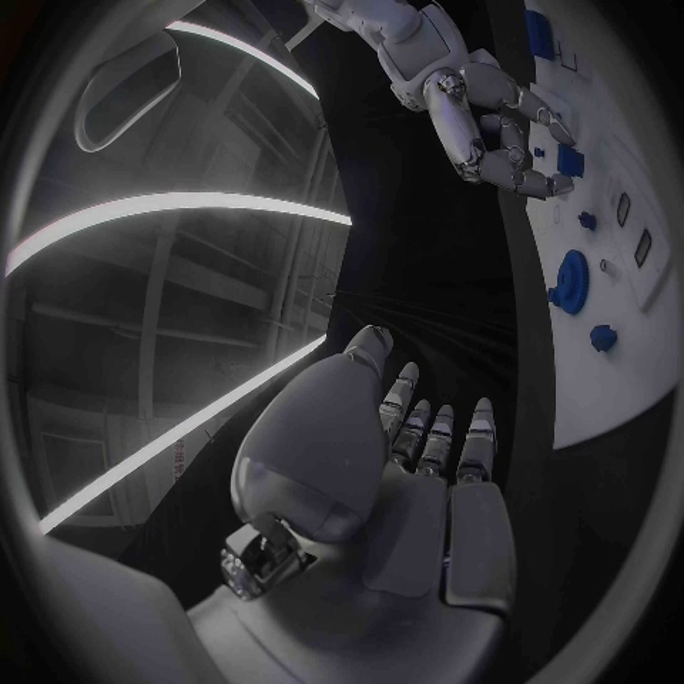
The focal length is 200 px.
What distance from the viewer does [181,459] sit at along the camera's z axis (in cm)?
161.2

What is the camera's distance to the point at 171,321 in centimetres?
158.4
